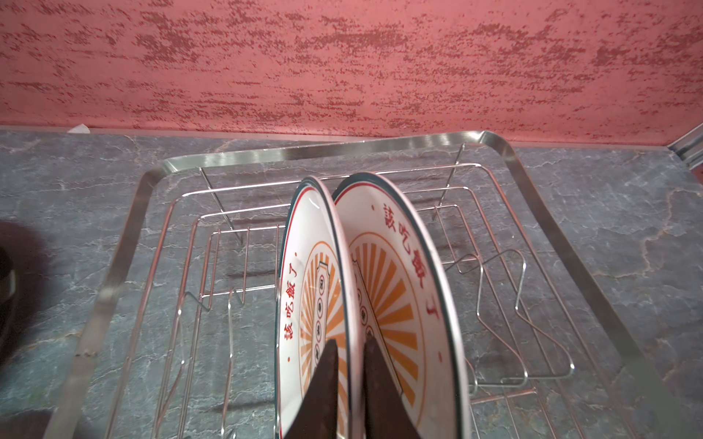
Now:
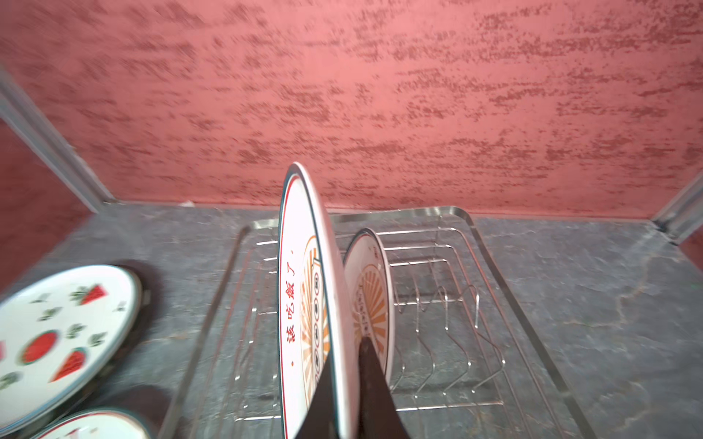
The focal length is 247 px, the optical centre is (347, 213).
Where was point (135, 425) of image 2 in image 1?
out of view
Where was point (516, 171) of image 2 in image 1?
[547, 82]
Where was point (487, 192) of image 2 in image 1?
[503, 111]
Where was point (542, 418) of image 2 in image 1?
[568, 393]
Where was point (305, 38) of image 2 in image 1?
out of view
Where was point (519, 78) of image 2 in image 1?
out of view
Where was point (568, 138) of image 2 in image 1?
[634, 28]
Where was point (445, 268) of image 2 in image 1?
[452, 214]
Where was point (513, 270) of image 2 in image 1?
[530, 212]
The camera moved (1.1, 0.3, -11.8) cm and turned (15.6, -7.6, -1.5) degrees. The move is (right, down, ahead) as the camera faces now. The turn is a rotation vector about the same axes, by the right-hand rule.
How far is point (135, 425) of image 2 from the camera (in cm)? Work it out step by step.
In image 1: out of view, so can't triangulate
Estimated depth ~ 25.4 cm
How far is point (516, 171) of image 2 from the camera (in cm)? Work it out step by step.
In image 1: (547, 82)
Lens distortion: small, but non-square pixels can throw off triangulation
Estimated depth ~ 43.3 cm
